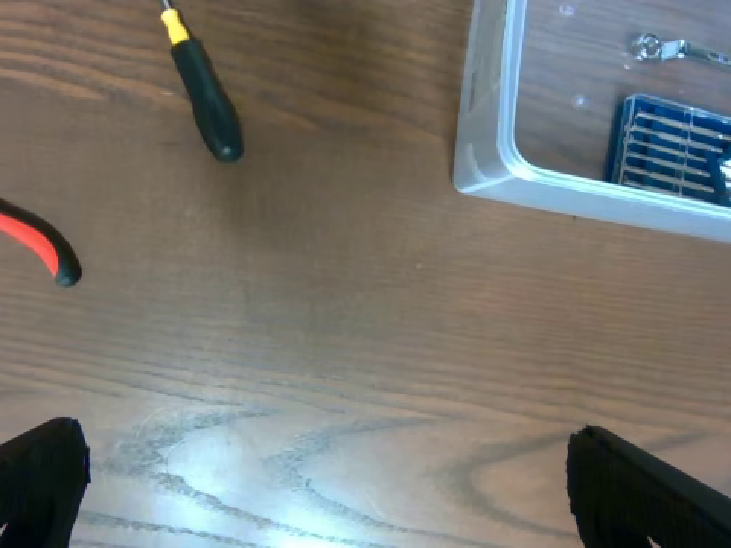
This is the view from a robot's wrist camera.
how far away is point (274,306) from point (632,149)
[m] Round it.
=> I get 0.27 m.
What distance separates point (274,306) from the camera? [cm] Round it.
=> I'd estimate 31 cm.
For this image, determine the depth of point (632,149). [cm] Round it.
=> 35 cm from the camera.
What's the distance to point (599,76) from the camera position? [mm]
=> It's 360 mm away.
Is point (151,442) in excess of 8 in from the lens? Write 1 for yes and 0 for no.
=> 1
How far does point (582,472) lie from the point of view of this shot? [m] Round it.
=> Approximately 0.09 m.
